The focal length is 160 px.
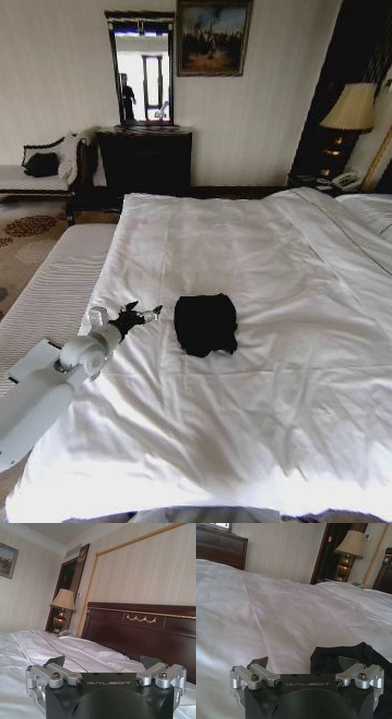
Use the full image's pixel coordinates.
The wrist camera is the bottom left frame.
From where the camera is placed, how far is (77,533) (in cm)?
306.7

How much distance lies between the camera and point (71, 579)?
12.375 ft

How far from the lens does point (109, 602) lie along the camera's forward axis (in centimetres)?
194.8

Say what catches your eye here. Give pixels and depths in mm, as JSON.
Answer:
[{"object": "pillows", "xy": [93, 649], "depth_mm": 1481}, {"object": "headboard", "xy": [163, 633], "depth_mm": 1332}, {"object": "lit lamp", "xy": [63, 606], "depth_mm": 2471}]

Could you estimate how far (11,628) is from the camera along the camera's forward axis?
3.371 meters

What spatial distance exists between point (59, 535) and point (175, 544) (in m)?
2.610

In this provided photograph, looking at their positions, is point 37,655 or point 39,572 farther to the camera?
point 39,572

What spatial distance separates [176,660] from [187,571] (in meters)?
0.732

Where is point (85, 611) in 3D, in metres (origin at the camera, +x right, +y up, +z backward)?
(-0.199, 0.142, -2.465)

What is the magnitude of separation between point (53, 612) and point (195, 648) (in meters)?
3.143

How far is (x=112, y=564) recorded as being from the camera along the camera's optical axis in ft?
7.132

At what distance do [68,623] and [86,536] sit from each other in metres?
1.670

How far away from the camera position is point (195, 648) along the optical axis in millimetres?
1125

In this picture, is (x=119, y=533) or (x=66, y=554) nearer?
(x=119, y=533)

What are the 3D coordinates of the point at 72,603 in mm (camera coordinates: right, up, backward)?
(-413, 287, -2576)

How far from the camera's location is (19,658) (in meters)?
0.870

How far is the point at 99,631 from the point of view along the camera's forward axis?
6.637 ft

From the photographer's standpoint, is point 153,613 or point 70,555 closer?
point 153,613
